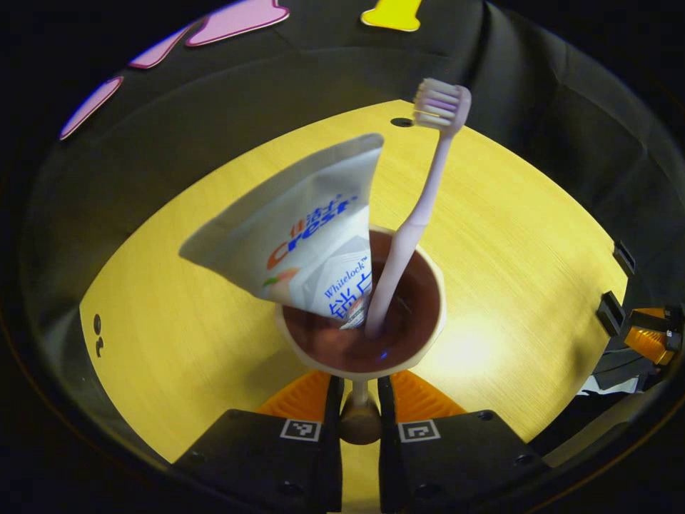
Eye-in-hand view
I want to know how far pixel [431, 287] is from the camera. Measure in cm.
10.5 cm

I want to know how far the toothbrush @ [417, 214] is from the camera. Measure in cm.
9.9 cm

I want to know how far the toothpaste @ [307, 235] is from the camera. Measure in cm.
6.6 cm

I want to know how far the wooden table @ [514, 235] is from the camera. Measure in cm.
26.3 cm

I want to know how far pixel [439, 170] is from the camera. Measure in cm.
9.5 cm

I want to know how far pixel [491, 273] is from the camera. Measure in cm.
24.2 cm

